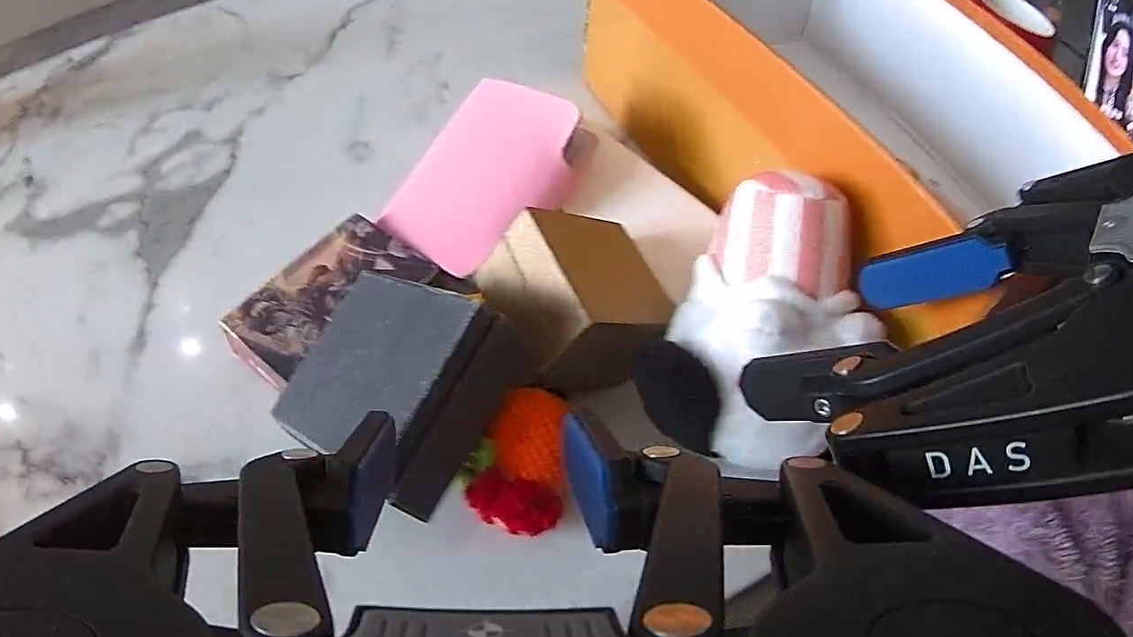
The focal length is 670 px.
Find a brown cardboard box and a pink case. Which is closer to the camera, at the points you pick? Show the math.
Brown cardboard box: at (573, 280), depth ≈ 24.4 cm
Pink case: at (493, 163), depth ≈ 32.1 cm
Compare the depths: 24.4 < 32.1
Closer to the camera: brown cardboard box
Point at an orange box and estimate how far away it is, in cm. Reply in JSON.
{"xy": [747, 46], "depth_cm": 26.8}
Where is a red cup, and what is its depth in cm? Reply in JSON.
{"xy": [1029, 26], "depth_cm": 39.8}
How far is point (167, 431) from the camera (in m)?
0.272
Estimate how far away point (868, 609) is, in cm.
5.5
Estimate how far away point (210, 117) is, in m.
0.423
